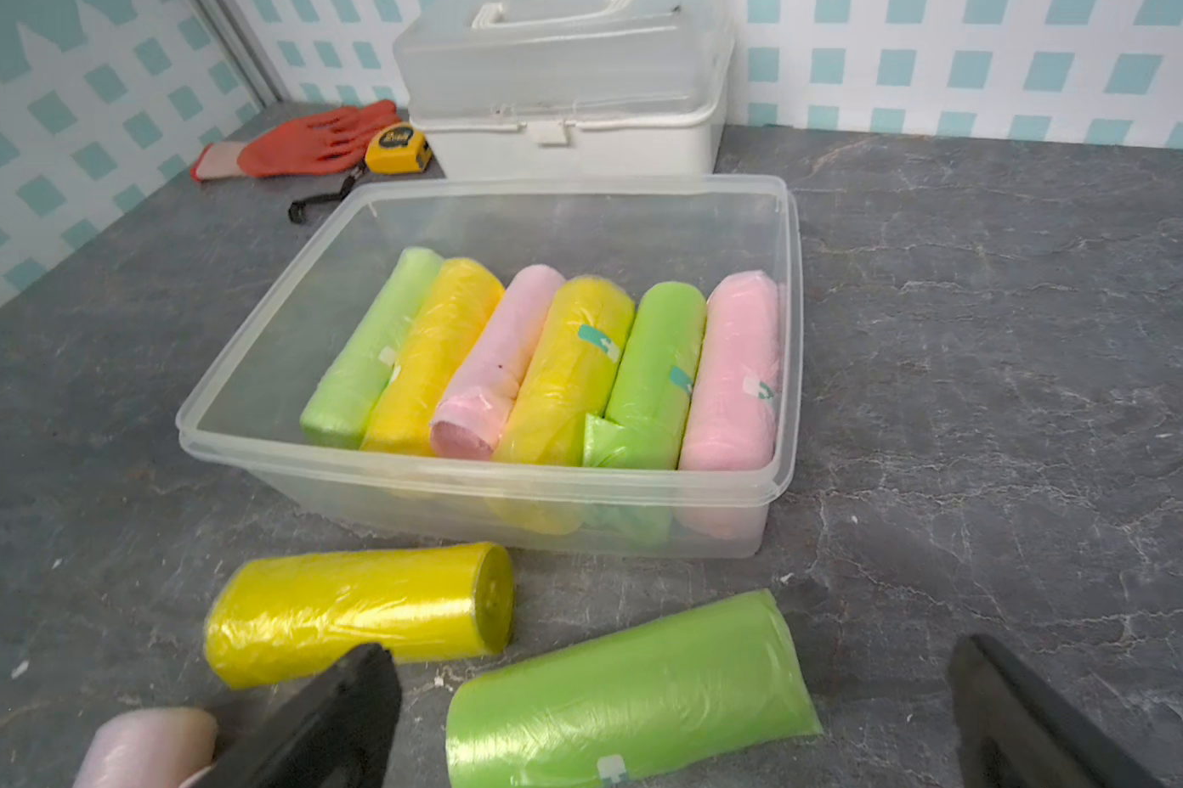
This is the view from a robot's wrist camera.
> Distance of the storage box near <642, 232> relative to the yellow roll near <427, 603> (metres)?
0.243 metres.
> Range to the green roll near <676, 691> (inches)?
8.9 inches.
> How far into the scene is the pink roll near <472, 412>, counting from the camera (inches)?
12.2 inches.
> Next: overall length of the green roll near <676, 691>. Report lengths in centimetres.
14.1 centimetres.
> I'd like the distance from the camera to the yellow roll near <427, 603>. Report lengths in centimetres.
25.8 centimetres.
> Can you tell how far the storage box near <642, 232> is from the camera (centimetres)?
38.7 centimetres.
